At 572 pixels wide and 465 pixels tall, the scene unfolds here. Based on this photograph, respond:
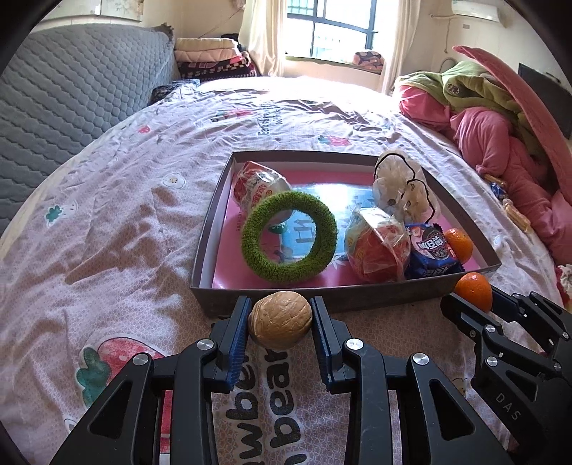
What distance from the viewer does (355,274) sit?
18.3 centimetres

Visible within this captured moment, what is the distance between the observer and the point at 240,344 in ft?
0.28

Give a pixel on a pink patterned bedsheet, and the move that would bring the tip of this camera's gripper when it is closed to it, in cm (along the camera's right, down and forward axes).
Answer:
(107, 222), offset (-21.7, -6.4, 7.9)

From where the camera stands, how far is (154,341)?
0.13m

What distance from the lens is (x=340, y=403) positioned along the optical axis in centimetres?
11.5

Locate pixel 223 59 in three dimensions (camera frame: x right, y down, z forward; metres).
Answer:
(-0.463, -1.448, 1.222)

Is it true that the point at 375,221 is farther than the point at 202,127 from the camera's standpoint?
No

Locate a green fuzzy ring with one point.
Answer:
(289, 239)

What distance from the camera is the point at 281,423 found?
0.11 metres

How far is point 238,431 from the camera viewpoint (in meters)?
0.10

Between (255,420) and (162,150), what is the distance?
0.42 metres

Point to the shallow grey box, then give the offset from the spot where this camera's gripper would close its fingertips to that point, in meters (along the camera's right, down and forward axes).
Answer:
(358,293), offset (0.052, -0.002, 0.012)

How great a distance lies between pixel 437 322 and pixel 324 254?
0.12 meters

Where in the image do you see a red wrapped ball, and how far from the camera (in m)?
[379, 247], 0.139 m

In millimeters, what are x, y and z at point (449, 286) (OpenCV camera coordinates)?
(149, 37, 155)

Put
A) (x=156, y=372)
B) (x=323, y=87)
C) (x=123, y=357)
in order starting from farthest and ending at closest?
(x=323, y=87)
(x=123, y=357)
(x=156, y=372)

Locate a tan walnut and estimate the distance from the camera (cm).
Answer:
(280, 319), 9.7 cm

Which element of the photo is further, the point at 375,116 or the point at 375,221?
the point at 375,116

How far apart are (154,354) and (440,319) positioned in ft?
0.76

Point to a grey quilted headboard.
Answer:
[72,89]

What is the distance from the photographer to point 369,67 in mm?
1995

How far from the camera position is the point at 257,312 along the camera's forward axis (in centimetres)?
10.1

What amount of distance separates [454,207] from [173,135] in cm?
52.6
